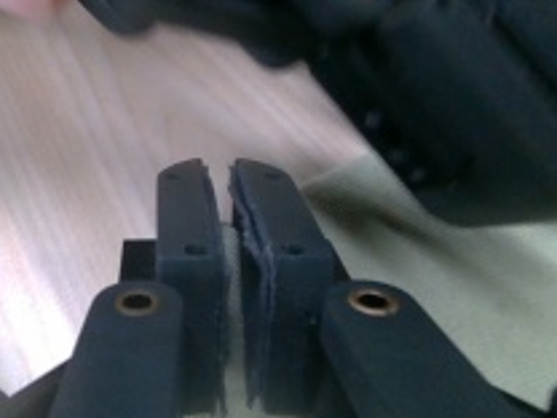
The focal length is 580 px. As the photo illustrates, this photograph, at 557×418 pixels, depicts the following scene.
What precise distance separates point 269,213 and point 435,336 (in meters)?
0.027

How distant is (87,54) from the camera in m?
0.147

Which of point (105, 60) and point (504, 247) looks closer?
point (504, 247)

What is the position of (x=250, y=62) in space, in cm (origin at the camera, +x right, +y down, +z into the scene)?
(-0.7, -3.4, 13.4)

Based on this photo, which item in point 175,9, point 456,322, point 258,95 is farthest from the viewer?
point 258,95

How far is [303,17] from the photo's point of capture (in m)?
0.071

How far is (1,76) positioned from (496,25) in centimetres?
12.8

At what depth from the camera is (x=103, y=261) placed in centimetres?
12.4

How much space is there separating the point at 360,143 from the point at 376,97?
3.9 centimetres

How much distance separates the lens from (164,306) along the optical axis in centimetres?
6.7

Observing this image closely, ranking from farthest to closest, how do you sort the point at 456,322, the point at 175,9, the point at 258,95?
the point at 258,95, the point at 456,322, the point at 175,9

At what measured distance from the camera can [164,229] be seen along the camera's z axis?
79mm

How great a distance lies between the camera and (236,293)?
8.6 cm

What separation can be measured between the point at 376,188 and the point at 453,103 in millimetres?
40

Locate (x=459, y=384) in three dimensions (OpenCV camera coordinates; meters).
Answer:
(0.017, 0.017, 0.061)

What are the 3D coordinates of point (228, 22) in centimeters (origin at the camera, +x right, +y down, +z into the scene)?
(-0.6, -2.2, 6.7)

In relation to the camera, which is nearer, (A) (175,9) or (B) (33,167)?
(A) (175,9)

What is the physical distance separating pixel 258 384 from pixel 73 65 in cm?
10.4

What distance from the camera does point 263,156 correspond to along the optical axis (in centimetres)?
12.5

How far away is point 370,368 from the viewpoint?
6.2cm

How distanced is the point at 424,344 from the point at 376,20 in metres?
0.039

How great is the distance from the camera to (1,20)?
0.526ft
